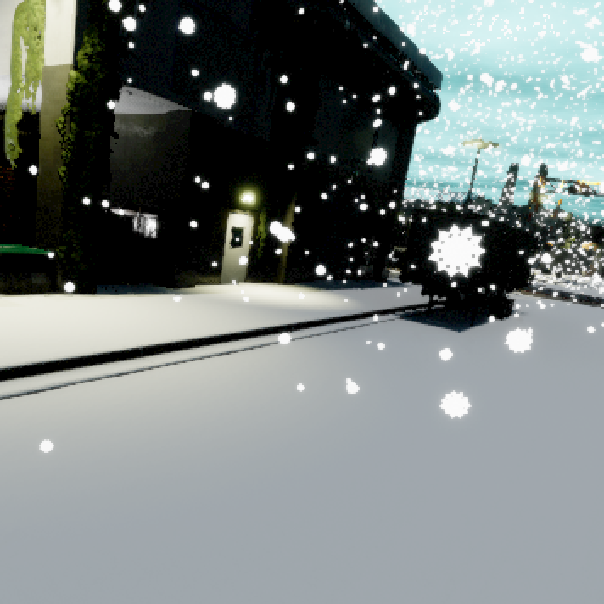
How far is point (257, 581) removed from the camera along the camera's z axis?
379 cm

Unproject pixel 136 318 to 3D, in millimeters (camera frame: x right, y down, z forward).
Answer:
(-3434, 372, 10913)

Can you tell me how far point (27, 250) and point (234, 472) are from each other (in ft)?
28.5

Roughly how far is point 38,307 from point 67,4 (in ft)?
21.0

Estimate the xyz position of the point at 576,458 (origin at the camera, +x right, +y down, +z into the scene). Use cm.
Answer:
(370, 219, 765)

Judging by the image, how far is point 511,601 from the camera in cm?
413

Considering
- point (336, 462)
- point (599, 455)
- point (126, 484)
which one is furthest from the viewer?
point (599, 455)

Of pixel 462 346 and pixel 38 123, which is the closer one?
pixel 462 346

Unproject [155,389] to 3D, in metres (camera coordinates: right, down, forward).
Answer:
(-2.13, 1.28, 7.57)

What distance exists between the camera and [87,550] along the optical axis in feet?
12.3

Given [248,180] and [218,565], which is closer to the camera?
[218,565]

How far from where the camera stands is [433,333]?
54.6 ft

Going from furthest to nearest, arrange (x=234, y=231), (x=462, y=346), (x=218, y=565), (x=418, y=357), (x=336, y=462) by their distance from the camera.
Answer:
(x=234, y=231) → (x=462, y=346) → (x=418, y=357) → (x=336, y=462) → (x=218, y=565)

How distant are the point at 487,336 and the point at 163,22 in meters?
12.9

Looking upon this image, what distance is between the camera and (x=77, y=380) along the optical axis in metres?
7.21

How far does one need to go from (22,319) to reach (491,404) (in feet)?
27.5

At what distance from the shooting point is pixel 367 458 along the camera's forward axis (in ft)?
21.0

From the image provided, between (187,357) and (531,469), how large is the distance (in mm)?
5516

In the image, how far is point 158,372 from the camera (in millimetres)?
8376

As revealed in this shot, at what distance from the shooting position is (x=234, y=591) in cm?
362

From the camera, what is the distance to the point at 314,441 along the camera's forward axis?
662cm

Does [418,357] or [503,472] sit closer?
[503,472]

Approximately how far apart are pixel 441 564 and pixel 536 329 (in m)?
18.5
